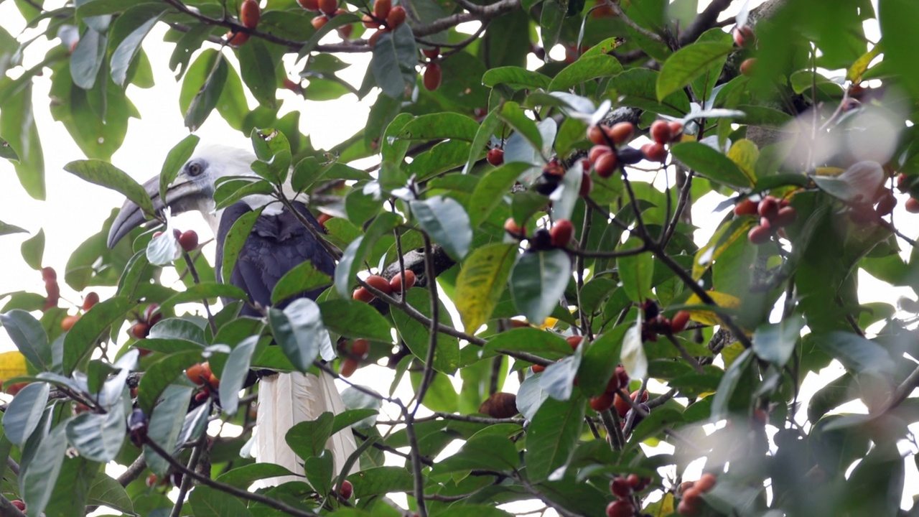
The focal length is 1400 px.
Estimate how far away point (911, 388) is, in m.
1.410
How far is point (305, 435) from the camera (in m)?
1.589
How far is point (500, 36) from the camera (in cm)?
218.2
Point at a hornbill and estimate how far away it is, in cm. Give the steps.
Location: (258, 283)
Endpoints: (202, 148), (337, 471)
Size in pixels = √((337 - 202)² + (471 - 148)²) = 350 px
True size ≈ 59.4 cm
Distance from the camera = focal length · true size / size in pixels = 1400 · 59.4 / 350 = 237.6 cm
